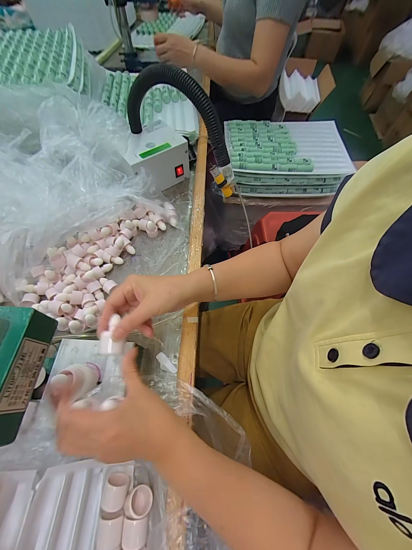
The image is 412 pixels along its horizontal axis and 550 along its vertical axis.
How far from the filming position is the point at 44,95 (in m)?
0.50

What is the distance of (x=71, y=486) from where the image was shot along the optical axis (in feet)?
0.89

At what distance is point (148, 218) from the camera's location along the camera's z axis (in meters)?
0.53

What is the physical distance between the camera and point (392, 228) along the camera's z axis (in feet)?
0.57

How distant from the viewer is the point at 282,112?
1186mm

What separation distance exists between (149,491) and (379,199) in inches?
17.09

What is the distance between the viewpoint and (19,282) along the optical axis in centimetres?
42.2

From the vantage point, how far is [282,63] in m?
0.83

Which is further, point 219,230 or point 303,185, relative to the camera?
point 219,230

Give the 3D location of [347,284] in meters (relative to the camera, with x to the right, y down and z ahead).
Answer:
(0.134, 0.009, 0.204)

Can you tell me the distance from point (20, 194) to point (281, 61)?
998 mm

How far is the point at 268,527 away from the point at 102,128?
2.279ft

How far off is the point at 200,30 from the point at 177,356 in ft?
5.86

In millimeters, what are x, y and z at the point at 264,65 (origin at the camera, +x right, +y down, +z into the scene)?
(199, -712, 738)

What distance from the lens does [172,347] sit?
0.40m

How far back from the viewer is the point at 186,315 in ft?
1.32

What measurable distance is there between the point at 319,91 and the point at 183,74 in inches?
64.76

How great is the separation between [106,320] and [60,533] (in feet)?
0.81

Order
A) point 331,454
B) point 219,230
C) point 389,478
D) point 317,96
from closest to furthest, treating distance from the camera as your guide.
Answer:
point 389,478 → point 331,454 → point 219,230 → point 317,96

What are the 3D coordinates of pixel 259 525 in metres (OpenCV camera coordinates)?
(0.056, 0.260, 0.225)

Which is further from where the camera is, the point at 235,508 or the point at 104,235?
the point at 104,235

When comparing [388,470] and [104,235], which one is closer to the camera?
[388,470]

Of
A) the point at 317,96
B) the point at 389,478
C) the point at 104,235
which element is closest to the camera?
the point at 389,478
